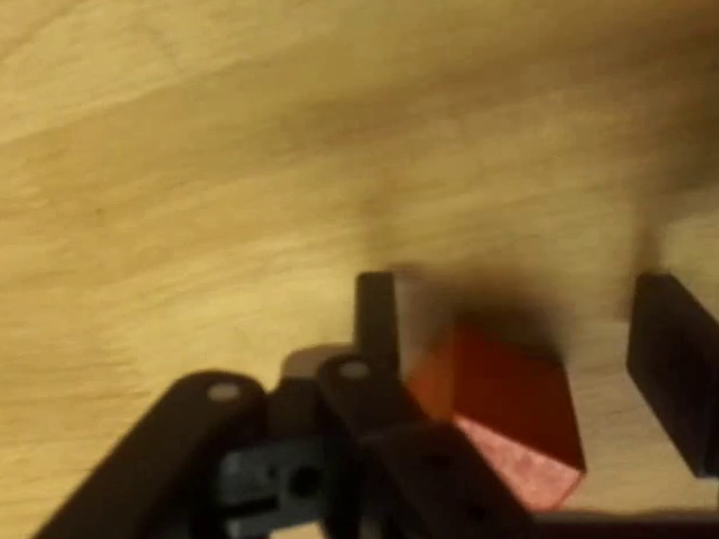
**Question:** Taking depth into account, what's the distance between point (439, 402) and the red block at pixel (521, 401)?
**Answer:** 1.7cm

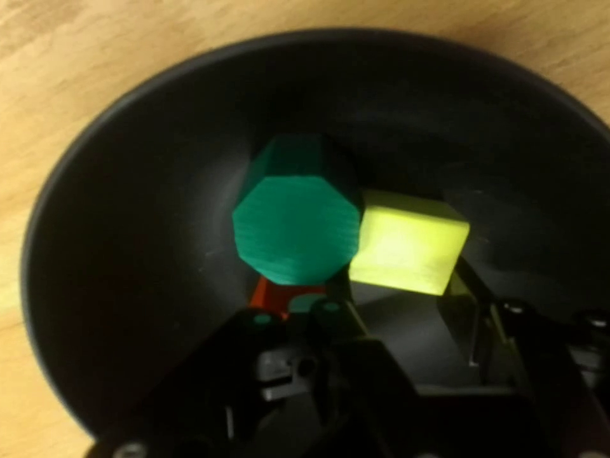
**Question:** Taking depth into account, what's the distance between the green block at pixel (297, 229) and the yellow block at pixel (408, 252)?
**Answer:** 4.0cm

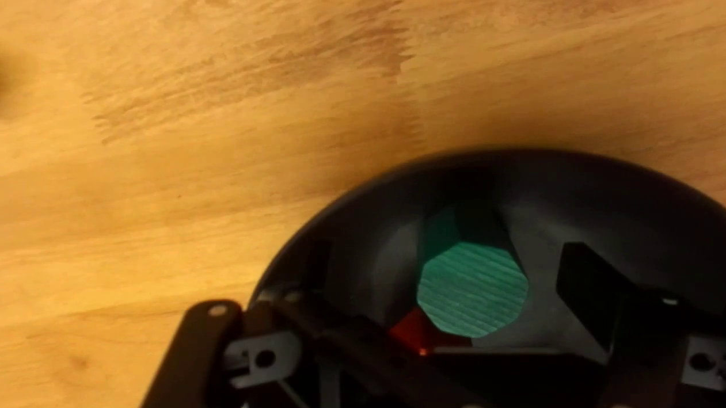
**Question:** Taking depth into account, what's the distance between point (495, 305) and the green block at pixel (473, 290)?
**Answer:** 1.0cm

